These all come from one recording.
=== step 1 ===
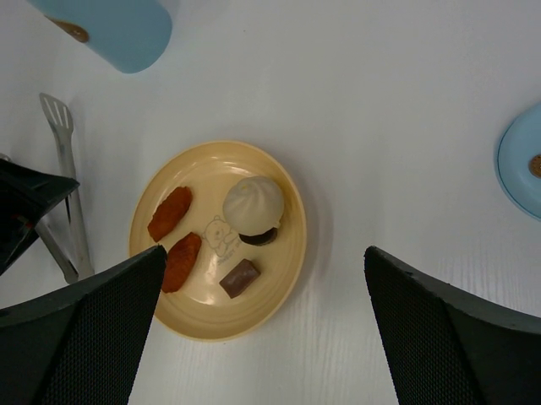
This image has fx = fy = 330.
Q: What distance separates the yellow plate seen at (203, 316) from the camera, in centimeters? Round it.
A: 33 cm
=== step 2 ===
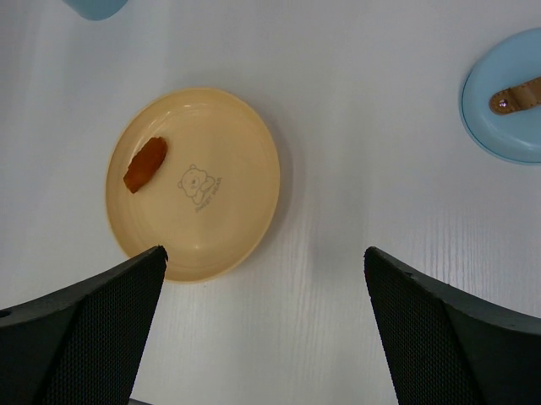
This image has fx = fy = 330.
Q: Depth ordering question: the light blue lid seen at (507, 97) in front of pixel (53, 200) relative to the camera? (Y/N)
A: Y
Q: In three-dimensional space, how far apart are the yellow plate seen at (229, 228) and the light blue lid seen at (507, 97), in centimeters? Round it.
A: 26 cm
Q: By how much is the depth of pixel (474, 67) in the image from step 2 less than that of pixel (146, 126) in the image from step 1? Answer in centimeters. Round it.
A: 13 cm
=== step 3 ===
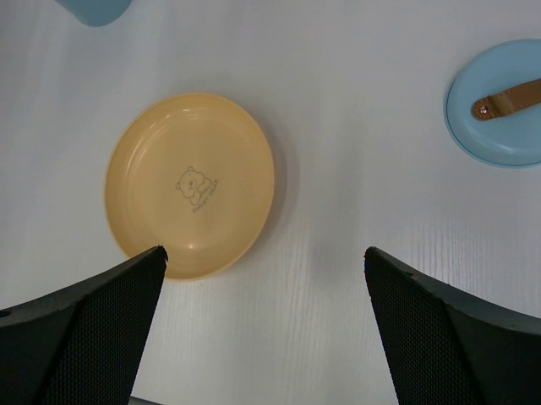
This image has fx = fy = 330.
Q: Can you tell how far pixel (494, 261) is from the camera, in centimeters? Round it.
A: 28 cm
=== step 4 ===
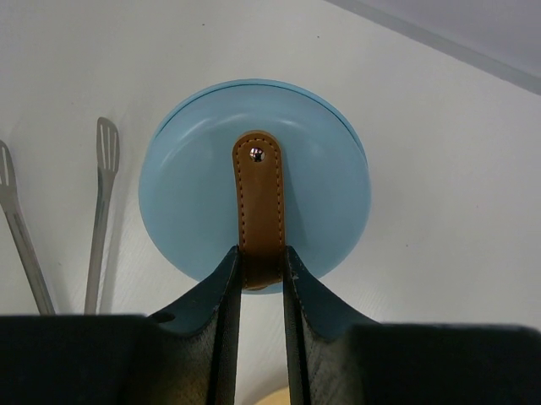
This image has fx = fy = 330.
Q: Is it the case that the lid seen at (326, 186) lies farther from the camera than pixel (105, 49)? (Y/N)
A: N
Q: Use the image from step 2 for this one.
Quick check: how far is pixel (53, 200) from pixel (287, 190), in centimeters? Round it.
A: 30 cm
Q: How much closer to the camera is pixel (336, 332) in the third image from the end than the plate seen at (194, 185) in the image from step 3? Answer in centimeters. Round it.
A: 6 cm
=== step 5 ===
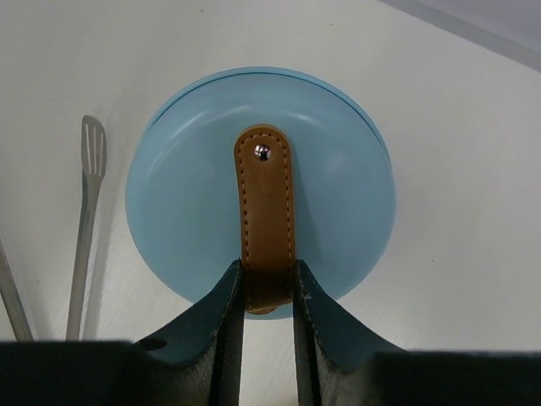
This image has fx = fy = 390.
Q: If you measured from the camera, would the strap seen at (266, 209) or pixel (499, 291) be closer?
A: the strap seen at (266, 209)
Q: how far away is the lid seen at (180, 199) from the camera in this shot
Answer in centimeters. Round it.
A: 15 cm
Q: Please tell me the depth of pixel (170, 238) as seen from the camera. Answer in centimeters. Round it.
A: 16 cm
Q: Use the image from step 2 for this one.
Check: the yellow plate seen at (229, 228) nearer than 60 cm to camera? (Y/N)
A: Y
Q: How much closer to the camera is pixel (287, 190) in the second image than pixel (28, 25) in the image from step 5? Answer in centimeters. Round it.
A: 8 cm
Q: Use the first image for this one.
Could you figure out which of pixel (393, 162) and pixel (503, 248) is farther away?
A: pixel (393, 162)
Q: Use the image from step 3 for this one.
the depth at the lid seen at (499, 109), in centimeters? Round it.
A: 26 cm
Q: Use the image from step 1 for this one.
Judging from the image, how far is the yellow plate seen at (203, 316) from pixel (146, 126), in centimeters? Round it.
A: 25 cm
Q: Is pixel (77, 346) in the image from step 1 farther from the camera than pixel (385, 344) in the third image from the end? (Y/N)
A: N
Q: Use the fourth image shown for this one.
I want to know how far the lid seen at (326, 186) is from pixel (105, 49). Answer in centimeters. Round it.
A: 36 cm
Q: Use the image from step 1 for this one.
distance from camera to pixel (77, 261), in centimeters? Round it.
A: 41 cm
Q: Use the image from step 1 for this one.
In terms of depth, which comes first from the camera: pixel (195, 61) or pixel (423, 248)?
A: pixel (423, 248)
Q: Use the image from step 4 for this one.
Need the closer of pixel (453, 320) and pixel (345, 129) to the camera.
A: pixel (345, 129)
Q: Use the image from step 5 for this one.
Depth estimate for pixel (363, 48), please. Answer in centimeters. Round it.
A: 39 cm
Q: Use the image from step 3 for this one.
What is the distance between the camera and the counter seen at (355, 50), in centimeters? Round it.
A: 33 cm
